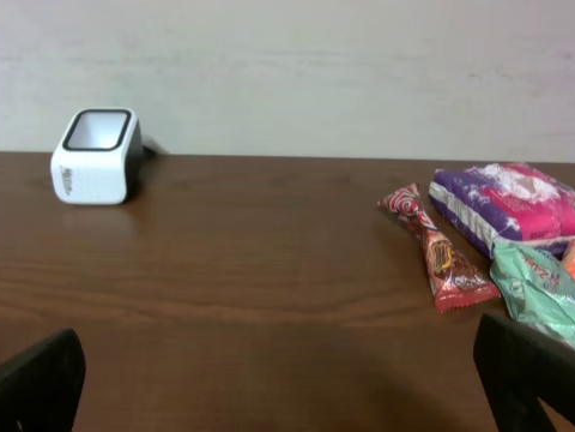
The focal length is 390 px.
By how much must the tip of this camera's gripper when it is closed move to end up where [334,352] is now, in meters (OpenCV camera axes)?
(0.040, 0.068, 0.200)

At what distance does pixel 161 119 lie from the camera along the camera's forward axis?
1.821 feet

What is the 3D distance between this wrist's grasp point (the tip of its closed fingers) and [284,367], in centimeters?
20.1

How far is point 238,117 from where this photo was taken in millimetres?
559

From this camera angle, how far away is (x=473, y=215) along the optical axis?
412 millimetres

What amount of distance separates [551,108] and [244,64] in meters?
0.444

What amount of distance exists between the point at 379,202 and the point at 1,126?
55.0 cm

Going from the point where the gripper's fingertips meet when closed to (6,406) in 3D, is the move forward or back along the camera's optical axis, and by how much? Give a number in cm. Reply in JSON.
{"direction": "back", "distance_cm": 2.9}

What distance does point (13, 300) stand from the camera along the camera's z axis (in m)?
0.321

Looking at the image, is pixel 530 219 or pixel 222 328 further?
pixel 530 219

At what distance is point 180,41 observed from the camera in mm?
500

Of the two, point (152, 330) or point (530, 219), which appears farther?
point (530, 219)

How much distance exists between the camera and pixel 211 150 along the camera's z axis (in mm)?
586

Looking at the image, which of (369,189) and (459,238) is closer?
(459,238)

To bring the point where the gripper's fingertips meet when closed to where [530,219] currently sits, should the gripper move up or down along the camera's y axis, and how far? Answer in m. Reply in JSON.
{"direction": "up", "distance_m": 0.032}

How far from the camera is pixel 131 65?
513mm

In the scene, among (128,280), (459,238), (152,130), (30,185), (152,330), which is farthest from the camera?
(152,130)

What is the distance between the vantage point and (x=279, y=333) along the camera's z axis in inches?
12.12

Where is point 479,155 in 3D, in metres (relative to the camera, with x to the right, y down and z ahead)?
(0.295, -0.093, 0.609)

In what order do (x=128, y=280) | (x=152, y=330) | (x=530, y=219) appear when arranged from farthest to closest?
(x=530, y=219)
(x=128, y=280)
(x=152, y=330)

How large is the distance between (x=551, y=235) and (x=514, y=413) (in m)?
0.364

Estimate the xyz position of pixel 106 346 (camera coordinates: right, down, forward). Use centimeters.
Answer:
(-13.8, 9.9, 28.7)

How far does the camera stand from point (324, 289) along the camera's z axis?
0.352 metres

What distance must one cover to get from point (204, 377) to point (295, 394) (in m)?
0.064

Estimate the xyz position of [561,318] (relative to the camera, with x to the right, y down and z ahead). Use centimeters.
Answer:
(20.3, 7.6, 29.6)

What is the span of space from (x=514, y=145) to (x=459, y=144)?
0.280 ft

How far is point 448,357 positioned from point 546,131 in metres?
0.459
